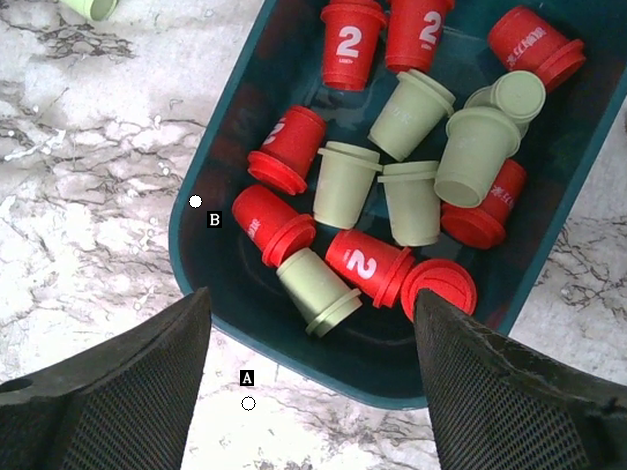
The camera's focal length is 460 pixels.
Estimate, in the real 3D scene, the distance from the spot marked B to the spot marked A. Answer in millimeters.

approx 132mm

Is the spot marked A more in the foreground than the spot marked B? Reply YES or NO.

NO

